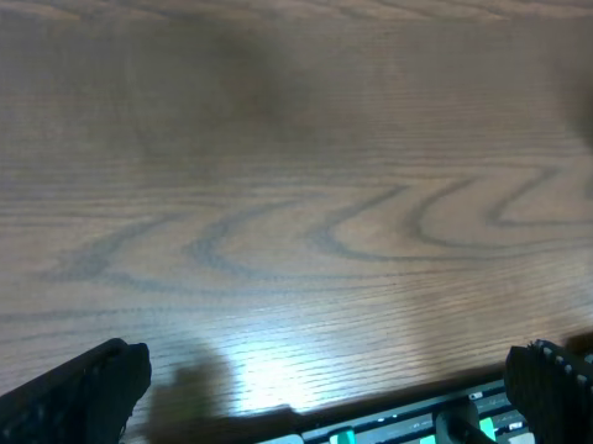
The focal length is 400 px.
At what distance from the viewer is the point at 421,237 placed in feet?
1.315

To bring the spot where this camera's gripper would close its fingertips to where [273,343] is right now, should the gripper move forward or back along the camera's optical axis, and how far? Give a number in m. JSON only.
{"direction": "forward", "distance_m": 0.275}

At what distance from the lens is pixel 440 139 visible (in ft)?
1.354

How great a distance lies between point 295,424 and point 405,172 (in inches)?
10.44

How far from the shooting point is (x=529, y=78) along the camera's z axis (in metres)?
0.437

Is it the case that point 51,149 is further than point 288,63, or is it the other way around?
point 288,63

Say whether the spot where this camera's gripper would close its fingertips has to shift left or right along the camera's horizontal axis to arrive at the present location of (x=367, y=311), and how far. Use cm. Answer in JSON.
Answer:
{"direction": "right", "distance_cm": 6.2}

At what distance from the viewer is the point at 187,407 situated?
1.163 ft

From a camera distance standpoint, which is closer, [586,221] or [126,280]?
[126,280]

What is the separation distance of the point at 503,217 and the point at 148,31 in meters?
0.398

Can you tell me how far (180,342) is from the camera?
358 millimetres

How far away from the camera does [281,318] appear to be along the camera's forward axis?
0.373 meters

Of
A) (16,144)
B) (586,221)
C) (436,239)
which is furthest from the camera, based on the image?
(586,221)

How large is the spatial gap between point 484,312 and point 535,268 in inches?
3.15

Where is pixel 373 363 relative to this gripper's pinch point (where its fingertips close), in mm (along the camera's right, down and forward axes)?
(68, 103, 288)

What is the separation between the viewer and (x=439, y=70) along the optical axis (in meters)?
0.419

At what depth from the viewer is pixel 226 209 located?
1.224 ft

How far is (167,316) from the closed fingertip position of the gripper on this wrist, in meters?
0.292

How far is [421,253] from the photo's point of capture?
1.311 feet

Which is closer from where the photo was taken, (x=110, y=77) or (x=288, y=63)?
(x=110, y=77)

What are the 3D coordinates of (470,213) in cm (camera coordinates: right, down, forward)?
(18.5, -0.9, 41.2)

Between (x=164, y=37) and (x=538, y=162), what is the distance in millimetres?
409

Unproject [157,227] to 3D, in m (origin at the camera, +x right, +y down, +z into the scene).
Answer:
(-0.120, 0.005, 0.362)

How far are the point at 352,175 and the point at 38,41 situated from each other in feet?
0.977

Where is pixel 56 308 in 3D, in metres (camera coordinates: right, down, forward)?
(-0.196, 0.072, 0.345)

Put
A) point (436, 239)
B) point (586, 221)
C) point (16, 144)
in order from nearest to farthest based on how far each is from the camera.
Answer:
point (16, 144) < point (436, 239) < point (586, 221)

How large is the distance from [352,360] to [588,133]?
38.2cm
